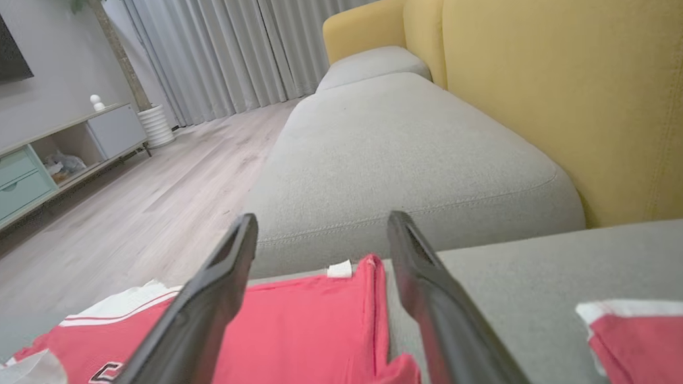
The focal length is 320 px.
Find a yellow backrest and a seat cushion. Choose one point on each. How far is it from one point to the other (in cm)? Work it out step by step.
Yellow backrest: at (591, 16), depth ≈ 40.1 cm
Seat cushion: at (386, 146), depth ≈ 61.8 cm
Offset in the image plane ≈ 26.1 cm
Depth offset = 61.8 − 40.1 = 21.7 cm
Straight-line distance = √(offset in the image plane² + depth offset²) = √(26.1² + 21.7²) = 33.9 cm
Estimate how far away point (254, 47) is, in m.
3.389
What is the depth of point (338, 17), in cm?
249.9
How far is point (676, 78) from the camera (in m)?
0.314
